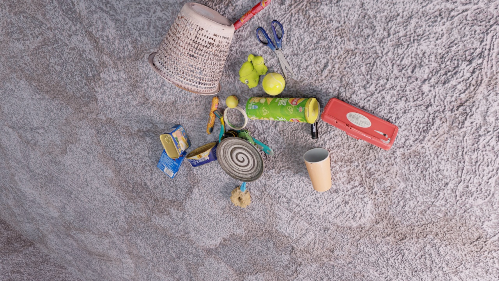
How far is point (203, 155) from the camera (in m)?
1.28
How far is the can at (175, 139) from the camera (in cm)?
132.6
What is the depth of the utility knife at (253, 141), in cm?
120.7
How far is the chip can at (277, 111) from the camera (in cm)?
104.8
